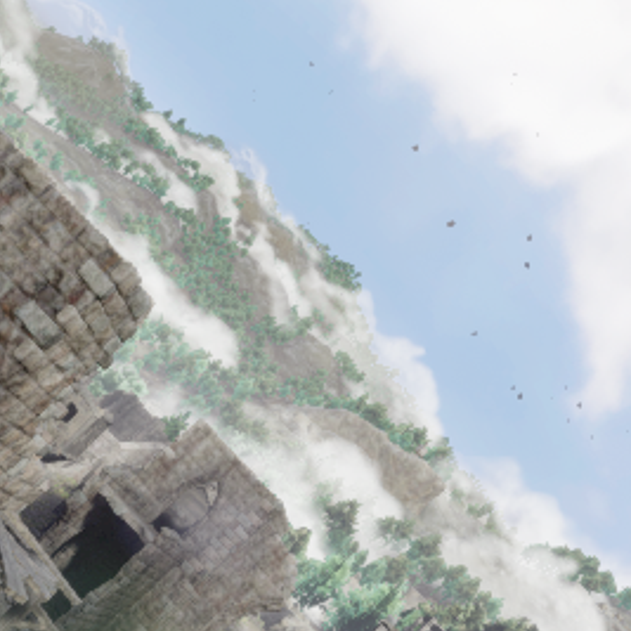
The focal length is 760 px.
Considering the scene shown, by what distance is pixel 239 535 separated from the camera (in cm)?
3397

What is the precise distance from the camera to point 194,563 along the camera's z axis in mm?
33394

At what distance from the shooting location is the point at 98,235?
1289 cm

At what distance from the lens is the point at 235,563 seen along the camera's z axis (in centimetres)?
3385

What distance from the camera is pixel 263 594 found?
33272 millimetres

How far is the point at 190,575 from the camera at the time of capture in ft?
109

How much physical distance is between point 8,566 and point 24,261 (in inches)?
206

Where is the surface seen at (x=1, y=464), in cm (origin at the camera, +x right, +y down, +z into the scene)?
(-612, 296, 1418)

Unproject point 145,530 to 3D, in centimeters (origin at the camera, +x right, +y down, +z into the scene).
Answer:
(-691, 883, 2932)

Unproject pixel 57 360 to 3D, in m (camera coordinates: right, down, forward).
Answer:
(-4.50, 0.87, 12.99)

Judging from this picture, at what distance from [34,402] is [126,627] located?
22837 mm

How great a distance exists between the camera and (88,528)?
31.7 m

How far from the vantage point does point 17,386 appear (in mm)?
12565

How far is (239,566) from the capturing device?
33815mm
